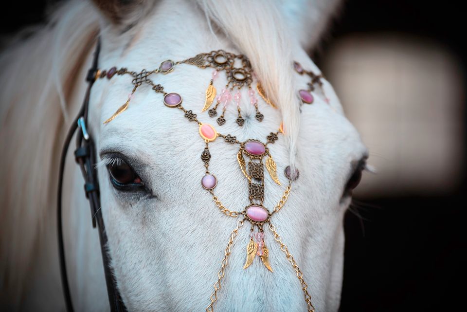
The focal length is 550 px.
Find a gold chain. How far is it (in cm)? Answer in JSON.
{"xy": [294, 267], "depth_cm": 48.4}
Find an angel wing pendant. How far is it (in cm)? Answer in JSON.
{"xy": [250, 253], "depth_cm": 47.5}
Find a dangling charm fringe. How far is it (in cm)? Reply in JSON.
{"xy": [121, 107], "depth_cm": 54.3}
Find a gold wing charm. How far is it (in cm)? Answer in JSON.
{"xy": [209, 96], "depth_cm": 53.3}
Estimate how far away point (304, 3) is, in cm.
69.6
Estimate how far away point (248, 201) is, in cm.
49.1
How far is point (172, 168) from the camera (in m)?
0.503
